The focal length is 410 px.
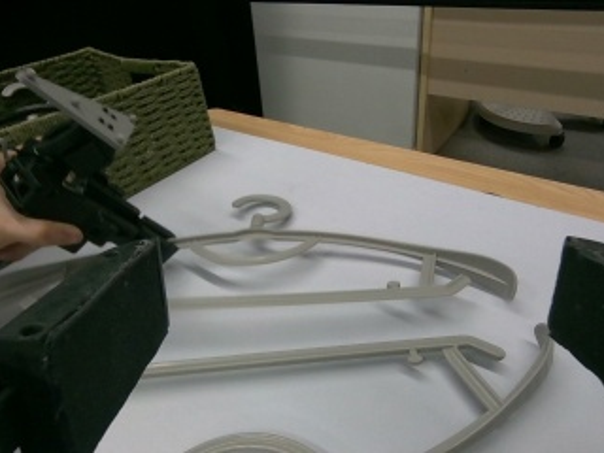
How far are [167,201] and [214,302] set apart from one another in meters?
0.19

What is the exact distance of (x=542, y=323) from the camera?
28.4 centimetres

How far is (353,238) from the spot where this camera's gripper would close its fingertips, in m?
0.28

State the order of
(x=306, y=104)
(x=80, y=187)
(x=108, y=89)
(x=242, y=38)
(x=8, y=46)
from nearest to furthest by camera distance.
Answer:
(x=80, y=187), (x=108, y=89), (x=8, y=46), (x=242, y=38), (x=306, y=104)

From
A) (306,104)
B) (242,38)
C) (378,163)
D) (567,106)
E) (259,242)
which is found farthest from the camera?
(306,104)

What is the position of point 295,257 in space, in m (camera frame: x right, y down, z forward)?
(-0.006, 0.029, 0.388)

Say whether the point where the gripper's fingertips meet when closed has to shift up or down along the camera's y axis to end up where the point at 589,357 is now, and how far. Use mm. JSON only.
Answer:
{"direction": "down", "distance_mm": 21}

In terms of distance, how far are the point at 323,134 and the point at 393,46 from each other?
995mm

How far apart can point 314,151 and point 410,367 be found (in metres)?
0.35

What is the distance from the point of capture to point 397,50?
1444mm

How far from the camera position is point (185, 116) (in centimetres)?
54.0

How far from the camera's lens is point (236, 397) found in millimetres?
275

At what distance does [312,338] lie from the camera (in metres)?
0.31

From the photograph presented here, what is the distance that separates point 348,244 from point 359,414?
168 mm

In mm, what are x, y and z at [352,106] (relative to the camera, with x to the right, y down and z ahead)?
(206, -489, 1664)

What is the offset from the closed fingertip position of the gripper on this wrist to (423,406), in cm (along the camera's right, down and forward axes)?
(6.3, 10.7, 14.2)

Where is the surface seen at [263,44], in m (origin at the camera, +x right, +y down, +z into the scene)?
(-0.161, -0.769, 1.736)

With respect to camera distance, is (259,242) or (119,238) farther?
(259,242)

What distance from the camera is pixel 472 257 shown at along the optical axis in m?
0.35

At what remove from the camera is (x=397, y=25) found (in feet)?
4.59

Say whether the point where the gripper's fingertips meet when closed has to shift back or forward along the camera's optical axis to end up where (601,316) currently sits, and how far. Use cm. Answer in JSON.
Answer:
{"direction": "back", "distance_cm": 3.4}

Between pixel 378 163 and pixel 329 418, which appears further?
pixel 378 163

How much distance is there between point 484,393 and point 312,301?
143mm

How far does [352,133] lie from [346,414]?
157.7 cm

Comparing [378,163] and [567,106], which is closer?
[378,163]

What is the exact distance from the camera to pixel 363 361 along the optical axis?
0.937 ft

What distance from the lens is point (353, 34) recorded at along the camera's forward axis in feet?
4.93
